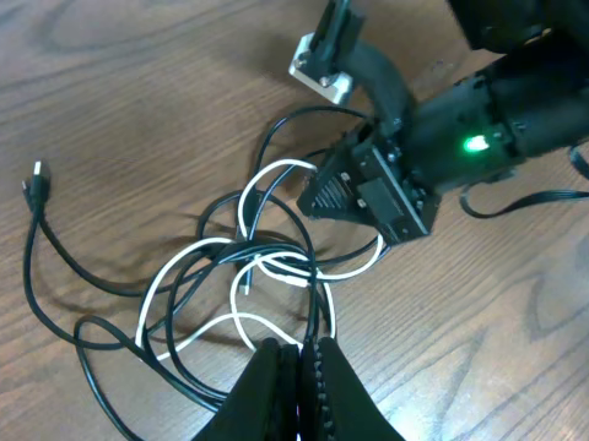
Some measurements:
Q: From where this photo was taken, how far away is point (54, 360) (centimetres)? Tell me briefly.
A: The depth is 29.1 centimetres.
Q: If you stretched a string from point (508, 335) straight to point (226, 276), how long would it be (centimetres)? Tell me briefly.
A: That's roughly 26.2 centimetres.
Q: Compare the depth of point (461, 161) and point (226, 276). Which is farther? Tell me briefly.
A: Point (226, 276) is more distant.
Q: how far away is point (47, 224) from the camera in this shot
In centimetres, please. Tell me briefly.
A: 31.0 centimetres.
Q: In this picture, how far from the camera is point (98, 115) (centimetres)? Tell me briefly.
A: That's 33.8 centimetres.
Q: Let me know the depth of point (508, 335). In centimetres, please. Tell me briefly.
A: Close to 36.2 centimetres.
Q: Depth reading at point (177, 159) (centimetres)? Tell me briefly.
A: The camera is 34.2 centimetres from point (177, 159).
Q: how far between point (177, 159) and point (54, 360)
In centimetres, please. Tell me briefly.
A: Best guess: 18.0 centimetres.
